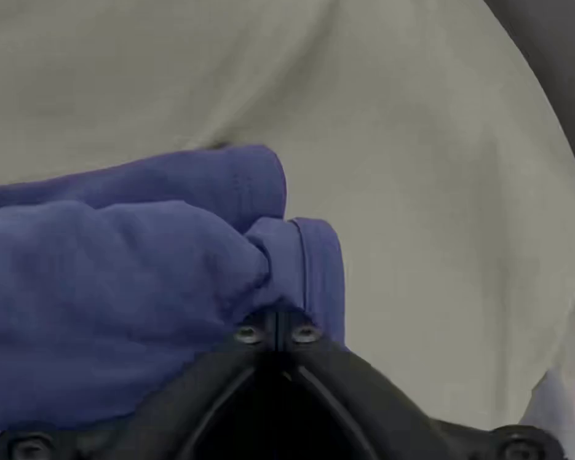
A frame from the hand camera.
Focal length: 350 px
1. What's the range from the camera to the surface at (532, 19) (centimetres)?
57.3 cm
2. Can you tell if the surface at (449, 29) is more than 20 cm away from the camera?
Yes
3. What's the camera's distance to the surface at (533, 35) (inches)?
23.1 in
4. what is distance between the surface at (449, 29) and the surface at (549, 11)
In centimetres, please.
46.4 cm
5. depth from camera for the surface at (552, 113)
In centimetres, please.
58.8 cm
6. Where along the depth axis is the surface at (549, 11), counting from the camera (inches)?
21.0 in
